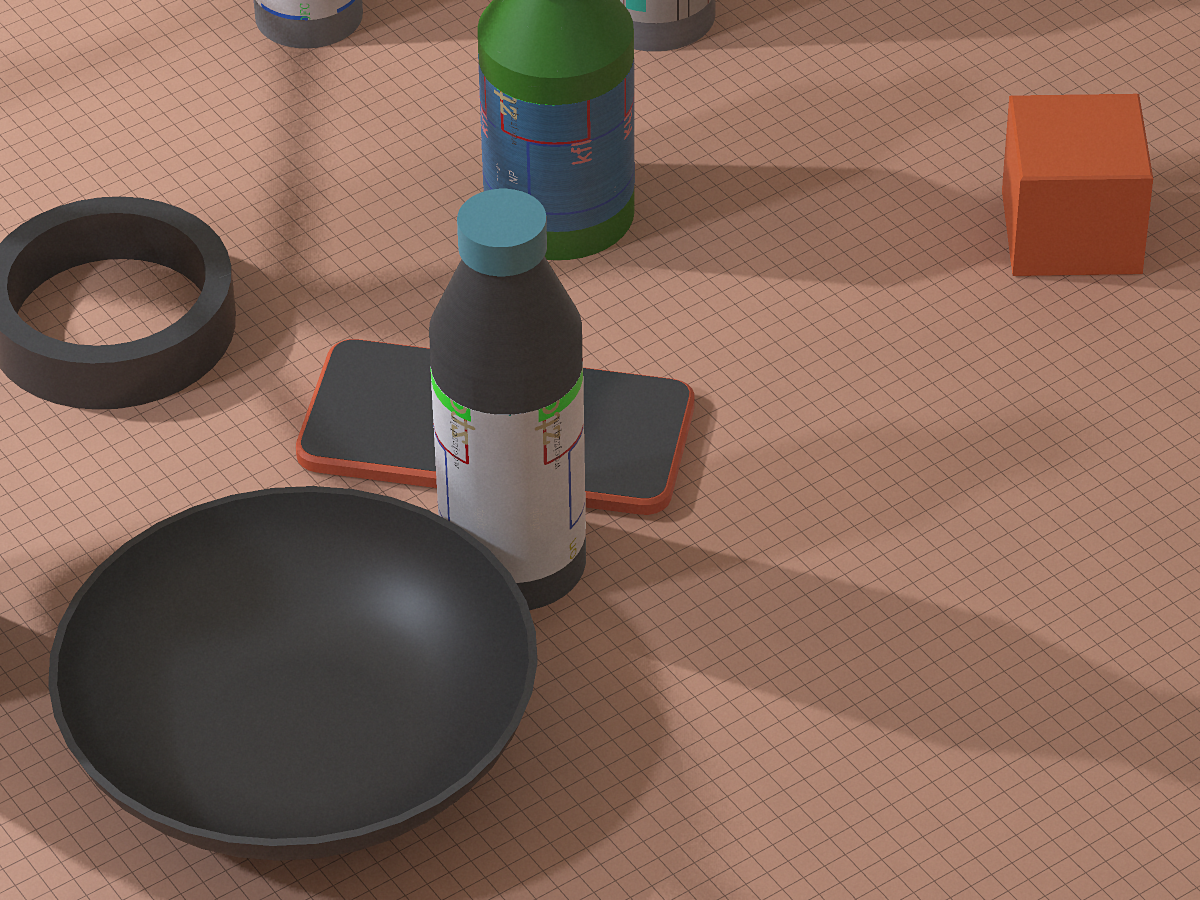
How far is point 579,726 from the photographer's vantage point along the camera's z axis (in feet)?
4.65

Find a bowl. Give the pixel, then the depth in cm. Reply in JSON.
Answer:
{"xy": [293, 671], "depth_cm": 143.3}

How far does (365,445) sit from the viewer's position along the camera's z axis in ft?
4.95

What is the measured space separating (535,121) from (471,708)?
0.26 m

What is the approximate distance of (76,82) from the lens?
65.99 inches

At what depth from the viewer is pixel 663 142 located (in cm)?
164.5

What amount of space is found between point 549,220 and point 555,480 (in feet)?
0.62

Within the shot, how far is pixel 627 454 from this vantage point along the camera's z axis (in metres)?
1.50

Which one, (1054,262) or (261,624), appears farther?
(1054,262)

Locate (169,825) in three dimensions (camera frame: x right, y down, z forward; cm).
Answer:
(-14.2, 12.3, 133.4)

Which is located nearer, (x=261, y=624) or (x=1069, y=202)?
(x=261, y=624)

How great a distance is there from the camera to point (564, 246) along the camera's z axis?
5.214 feet

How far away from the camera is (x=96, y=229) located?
1585 mm

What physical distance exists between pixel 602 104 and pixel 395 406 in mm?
141

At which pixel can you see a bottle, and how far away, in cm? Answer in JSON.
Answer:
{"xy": [511, 398], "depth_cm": 138.4}

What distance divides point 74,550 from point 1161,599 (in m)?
0.40

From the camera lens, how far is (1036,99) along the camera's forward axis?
1.58 meters

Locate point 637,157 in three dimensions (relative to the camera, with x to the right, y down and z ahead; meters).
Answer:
(0.015, -0.118, 1.638)

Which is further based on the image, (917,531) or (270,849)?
(917,531)
